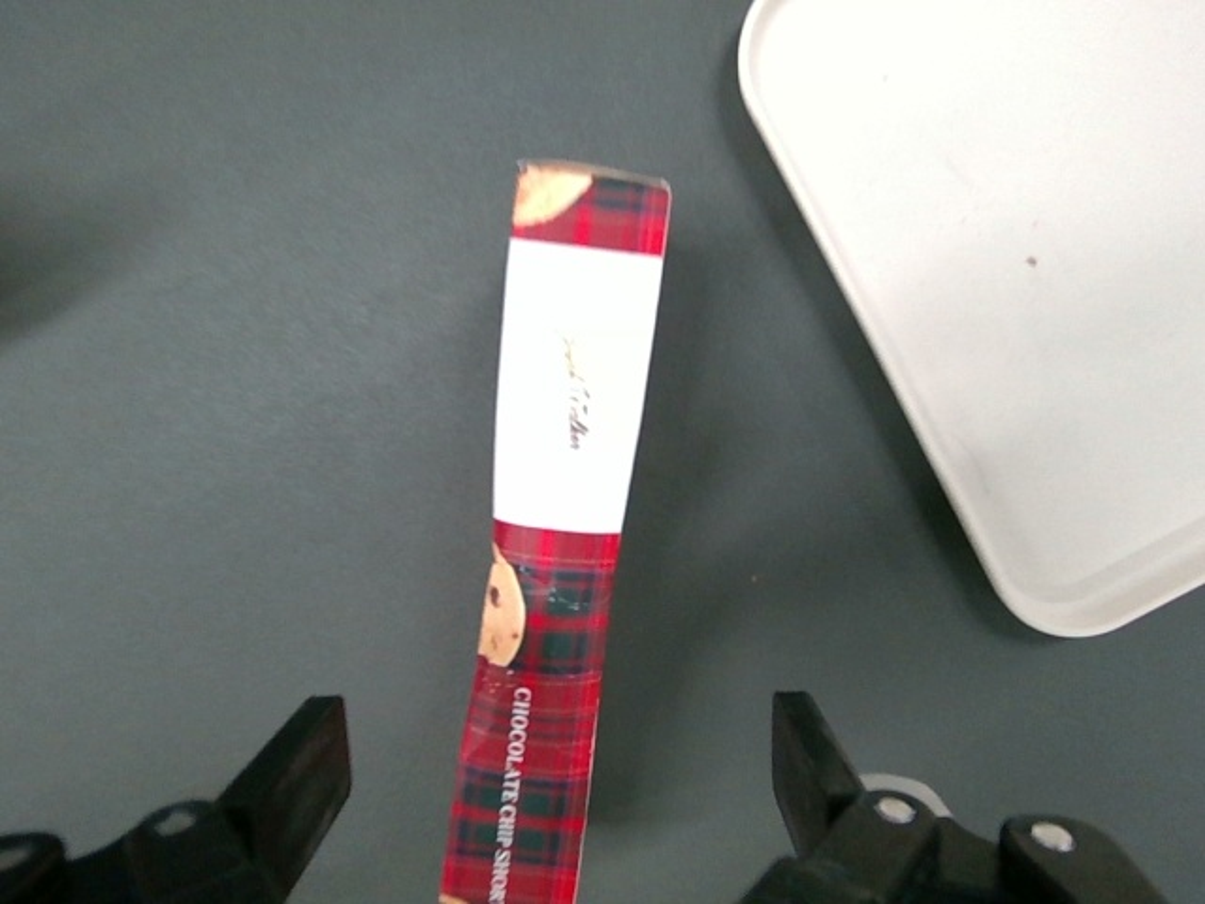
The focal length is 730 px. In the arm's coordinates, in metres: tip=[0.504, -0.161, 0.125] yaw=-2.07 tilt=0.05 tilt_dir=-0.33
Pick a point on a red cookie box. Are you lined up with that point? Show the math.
Red cookie box: at (546, 677)
Going straight down, the gripper lands at: (562, 646)
Offset right in the image ≈ -0.005 m
Offset up in the image ≈ -0.008 m
Image right, in the arm's axes = (cos(yaw), sin(yaw)) = (cos(-2.07), sin(-2.07)) = (-0.479, -0.878)
Image up, in the arm's axes = (-sin(yaw), cos(yaw)) = (0.878, -0.479)
Move = offset right × image right + offset up × image up = -0.005 × (-0.479, -0.878) + (-0.008) × (0.878, -0.479) = (-0.005, 0.008) m
New position = tip + move = (0.504, -0.161) + (-0.005, 0.008) = (0.499, -0.153) m
Distance to move = √((-0.005)² + 0.008²) = 0.009 m
Lined up (within 0.02 m)? 0.009 < 0.02, so yes
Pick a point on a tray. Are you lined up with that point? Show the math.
Tray: at (1000, 247)
Going straight down, the gripper lands at: (562, 646)
Offset right in the image ≈ 0.156 m
Offset up in the image ≈ 0.115 m
Image right, in the arm's axes = (cos(yaw), sin(yaw)) = (cos(-2.07), sin(-2.07)) = (-0.479, -0.878)
Image up, in the arm's axes = (-sin(yaw), cos(yaw)) = (0.878, -0.479)
Move = offset right × image right + offset up × image up = 0.156 × (-0.479, -0.878) + 0.115 × (0.878, -0.479) = (0.026, -0.192) m
New position = tip + move = (0.504, -0.161) + (0.026, -0.192) = (0.530, -0.353) m
Distance to move = √(0.026² + (-0.192)²) = 0.194 m
Lined up (within 0.02 m)? 0.194 ≥ 0.02, so no
